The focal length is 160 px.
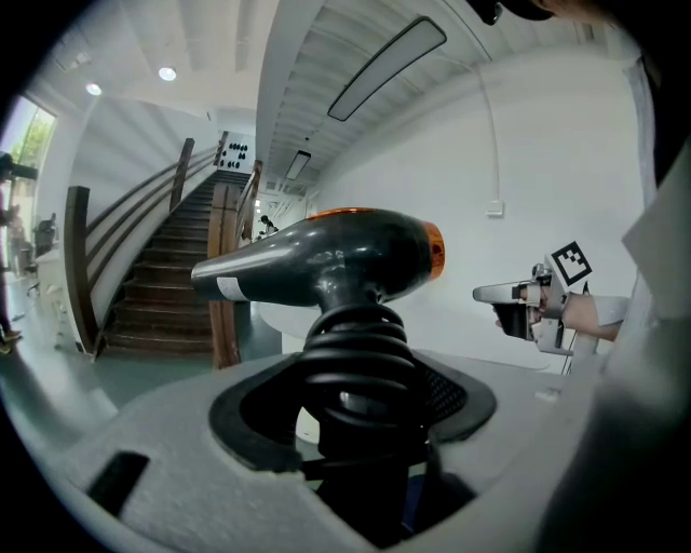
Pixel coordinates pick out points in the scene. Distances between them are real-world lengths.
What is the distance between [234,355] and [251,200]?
252.7cm

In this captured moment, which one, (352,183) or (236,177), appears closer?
(352,183)

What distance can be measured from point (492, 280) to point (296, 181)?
4.060 meters

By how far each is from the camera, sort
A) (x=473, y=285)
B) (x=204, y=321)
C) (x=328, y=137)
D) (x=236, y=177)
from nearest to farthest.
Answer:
(x=473, y=285) < (x=204, y=321) < (x=328, y=137) < (x=236, y=177)

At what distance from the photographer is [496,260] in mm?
685

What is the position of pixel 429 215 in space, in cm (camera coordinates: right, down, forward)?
(58.2, -42.5, 106.2)

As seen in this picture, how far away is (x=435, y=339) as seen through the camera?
970mm

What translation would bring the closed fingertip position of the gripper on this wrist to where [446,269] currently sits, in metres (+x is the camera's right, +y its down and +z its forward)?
(0.618, -0.085, 0.836)

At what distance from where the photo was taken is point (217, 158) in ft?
10.792

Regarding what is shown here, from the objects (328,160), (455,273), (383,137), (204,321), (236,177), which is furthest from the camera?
(236,177)

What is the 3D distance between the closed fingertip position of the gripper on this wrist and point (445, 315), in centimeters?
103.7

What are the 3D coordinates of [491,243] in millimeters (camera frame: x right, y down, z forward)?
(779, -168, 707)

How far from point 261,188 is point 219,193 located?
4.174 metres

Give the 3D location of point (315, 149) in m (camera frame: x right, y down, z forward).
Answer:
(-0.548, -2.128, 2.345)

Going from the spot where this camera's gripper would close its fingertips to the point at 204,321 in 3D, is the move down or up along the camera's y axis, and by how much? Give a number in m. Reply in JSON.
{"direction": "down", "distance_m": 0.371}

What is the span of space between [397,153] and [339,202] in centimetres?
115.8

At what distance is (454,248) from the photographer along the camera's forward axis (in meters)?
0.904

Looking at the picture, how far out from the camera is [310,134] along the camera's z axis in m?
1.926

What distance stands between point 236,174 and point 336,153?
312.3 cm

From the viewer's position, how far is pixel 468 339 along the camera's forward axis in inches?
30.79

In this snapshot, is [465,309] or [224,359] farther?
[224,359]

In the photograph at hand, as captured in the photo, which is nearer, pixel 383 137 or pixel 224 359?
pixel 224 359

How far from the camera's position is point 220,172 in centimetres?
328.6

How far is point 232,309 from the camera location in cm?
96.7

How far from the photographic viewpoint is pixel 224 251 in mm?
870

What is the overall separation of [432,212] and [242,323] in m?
2.249

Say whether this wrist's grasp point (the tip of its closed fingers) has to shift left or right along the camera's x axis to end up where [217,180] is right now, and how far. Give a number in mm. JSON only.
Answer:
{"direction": "left", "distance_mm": 3105}
